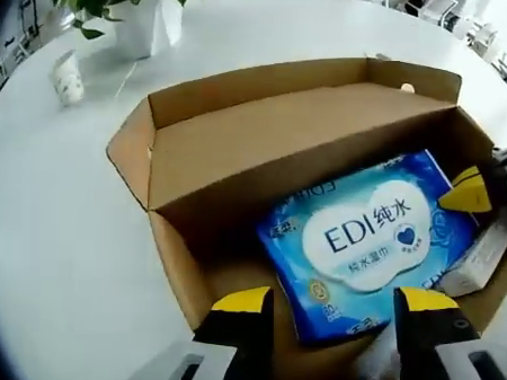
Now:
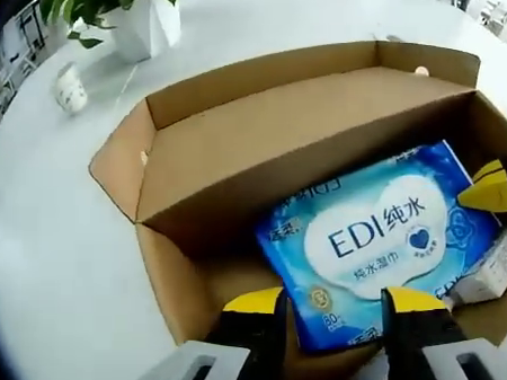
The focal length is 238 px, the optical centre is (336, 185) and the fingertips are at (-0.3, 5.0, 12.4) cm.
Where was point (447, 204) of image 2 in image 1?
[430, 207]
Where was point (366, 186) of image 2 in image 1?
[357, 189]
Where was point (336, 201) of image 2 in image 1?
[330, 201]
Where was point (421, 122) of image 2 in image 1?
[407, 133]
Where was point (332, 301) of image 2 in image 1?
[330, 293]
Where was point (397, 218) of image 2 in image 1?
[385, 217]
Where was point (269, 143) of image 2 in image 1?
[269, 147]
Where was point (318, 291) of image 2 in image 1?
[316, 284]
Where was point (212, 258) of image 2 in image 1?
[214, 252]
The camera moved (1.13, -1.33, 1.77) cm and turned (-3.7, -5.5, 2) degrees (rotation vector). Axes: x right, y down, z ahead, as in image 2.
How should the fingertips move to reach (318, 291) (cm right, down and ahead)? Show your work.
Match in image 1: (316, 284)
Lens distortion: too large to triangulate
Depth ≈ 13.7 cm
Right of the camera ≈ -1.2 cm
Down from the camera ≈ 6.6 cm
From the fingertips = (right, down, depth) - fingertips = (-1.2, 6.6, 13.7) - (-0.3, 5.0, 12.4) = (-0.9, 1.6, 1.3) cm
Between the fingers? maybe
